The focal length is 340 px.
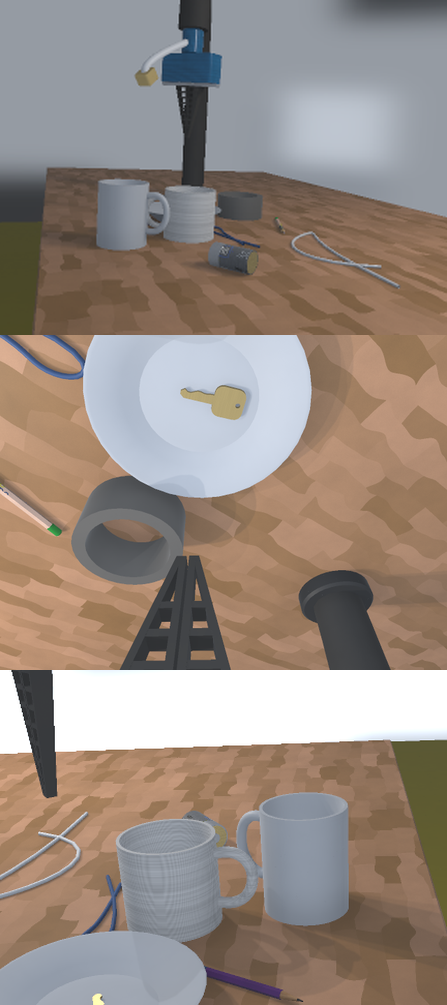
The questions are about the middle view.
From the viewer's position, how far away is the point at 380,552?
1.295 ft

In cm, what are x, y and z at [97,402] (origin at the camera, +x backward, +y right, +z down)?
(-25.1, -9.4, -7.4)

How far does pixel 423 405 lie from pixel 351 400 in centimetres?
6.2

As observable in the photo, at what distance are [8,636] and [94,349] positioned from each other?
1.451 ft

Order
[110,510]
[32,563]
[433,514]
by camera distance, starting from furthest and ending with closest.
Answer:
[32,563], [433,514], [110,510]

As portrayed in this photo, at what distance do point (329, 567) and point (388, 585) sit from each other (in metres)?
0.093

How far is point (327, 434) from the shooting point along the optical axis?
297 millimetres

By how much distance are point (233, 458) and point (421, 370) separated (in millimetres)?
163

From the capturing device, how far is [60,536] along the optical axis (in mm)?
361

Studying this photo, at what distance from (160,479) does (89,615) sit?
0.263 meters

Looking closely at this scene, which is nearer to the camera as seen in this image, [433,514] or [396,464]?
[396,464]

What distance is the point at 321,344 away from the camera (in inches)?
9.84

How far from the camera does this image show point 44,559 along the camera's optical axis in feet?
1.253

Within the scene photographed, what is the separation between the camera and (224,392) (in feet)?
0.860

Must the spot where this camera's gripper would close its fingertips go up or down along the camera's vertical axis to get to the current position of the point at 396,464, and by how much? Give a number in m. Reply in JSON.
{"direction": "up", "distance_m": 0.061}

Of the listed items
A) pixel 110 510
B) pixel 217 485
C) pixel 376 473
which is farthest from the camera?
pixel 376 473

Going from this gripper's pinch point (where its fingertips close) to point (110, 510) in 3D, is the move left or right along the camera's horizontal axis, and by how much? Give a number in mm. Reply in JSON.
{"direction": "left", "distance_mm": 79}

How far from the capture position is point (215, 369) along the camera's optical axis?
0.835 feet

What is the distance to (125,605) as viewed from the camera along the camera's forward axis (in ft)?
1.447

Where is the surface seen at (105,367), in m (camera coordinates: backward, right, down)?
(-0.238, -0.083, -0.095)

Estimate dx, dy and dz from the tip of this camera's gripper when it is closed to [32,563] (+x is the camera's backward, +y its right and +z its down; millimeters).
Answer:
(-243, -203, 45)

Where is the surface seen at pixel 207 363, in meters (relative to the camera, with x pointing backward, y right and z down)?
(-0.252, -0.012, -0.104)

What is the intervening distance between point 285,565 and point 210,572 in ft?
0.292

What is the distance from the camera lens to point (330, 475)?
1.063 feet

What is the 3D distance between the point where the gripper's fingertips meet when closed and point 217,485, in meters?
0.166

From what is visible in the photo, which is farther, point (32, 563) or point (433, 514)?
point (32, 563)
